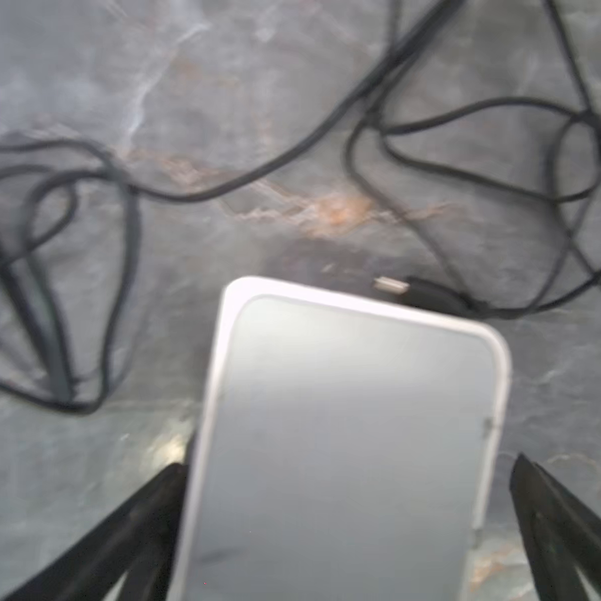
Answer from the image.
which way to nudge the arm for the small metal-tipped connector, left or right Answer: My answer: right.
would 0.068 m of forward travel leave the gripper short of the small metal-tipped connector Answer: no
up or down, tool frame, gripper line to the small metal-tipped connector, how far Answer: 0.043 m up.
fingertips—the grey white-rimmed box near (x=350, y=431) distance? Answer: About 0.024 m from the grey white-rimmed box.
